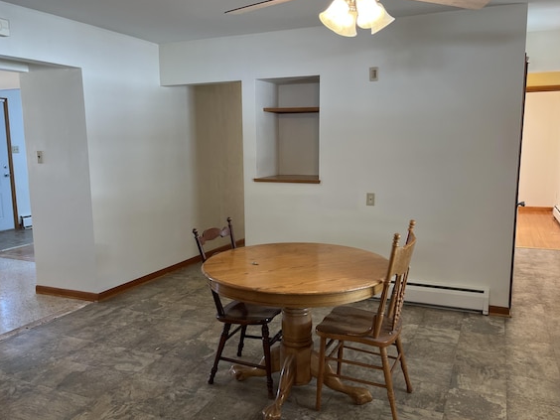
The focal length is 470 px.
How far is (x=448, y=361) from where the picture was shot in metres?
2.93

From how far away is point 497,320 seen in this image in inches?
142

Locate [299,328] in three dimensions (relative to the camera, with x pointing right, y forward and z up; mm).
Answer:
(106, 2537, -646)

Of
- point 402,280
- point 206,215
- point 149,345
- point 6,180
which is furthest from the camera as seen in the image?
point 6,180

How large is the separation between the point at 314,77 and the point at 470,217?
1875 millimetres

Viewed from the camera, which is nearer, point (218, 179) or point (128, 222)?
point (128, 222)

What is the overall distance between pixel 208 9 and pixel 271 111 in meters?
1.20

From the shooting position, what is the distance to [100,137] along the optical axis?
13.6 feet

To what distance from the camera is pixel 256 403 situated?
2.51m

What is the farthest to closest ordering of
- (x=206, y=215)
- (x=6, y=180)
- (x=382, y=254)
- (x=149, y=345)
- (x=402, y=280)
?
1. (x=6, y=180)
2. (x=206, y=215)
3. (x=382, y=254)
4. (x=149, y=345)
5. (x=402, y=280)

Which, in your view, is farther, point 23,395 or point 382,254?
point 382,254

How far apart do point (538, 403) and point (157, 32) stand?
4.02 metres

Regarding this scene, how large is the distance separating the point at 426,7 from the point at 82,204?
3230 mm

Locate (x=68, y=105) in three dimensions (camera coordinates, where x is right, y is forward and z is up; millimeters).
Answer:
(-1806, 4028, 888)

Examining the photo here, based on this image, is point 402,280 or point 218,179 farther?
point 218,179

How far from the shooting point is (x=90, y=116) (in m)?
4.03

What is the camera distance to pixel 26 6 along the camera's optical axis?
343 centimetres

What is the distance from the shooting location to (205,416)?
2395mm

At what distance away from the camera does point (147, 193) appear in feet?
15.5

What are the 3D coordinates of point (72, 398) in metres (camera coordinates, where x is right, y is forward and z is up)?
(-1.14, 2.59, -1.04)

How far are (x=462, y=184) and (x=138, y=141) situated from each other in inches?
118

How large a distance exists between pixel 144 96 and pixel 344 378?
11.2 feet

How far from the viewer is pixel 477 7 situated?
7.47ft
